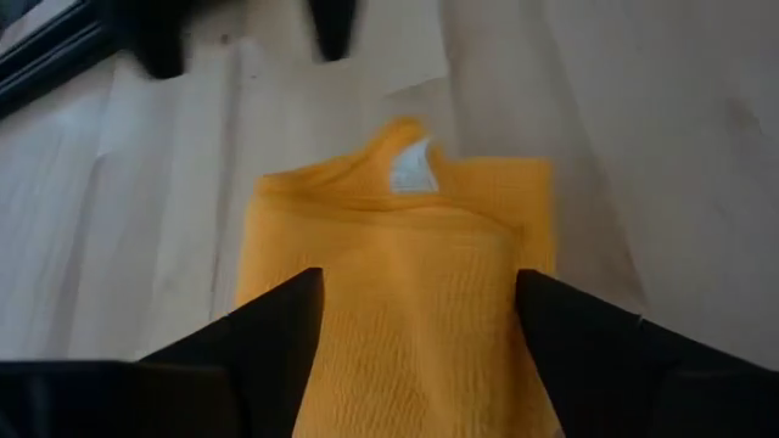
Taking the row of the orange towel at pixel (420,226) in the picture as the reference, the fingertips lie below it.
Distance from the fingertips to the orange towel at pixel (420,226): 1.1 inches.
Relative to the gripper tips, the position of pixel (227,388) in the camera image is lower.
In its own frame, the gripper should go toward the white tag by 0.1 inches left and 0.9 inches up.
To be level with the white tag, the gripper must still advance 1.6 inches.
